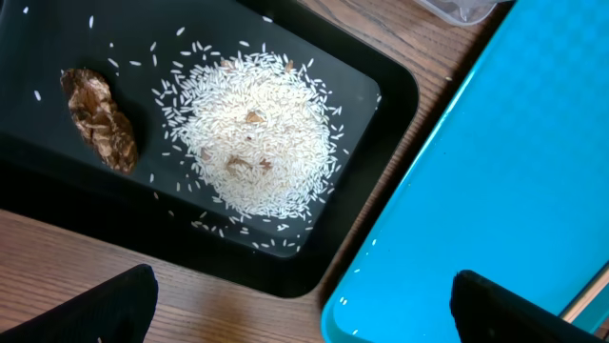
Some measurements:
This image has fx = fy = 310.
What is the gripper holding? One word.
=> Nothing
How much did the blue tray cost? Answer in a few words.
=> Can't tell from the photo.
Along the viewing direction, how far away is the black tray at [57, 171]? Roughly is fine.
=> 217 millimetres from the camera.
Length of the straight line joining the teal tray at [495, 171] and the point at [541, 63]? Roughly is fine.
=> Close to 94 millimetres.
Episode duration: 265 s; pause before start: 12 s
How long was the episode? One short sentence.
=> The episode lasted 265 s.
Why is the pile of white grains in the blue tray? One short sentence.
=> The pile of white grains is actually in the black tray.
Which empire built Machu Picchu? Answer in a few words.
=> The Inca Empire
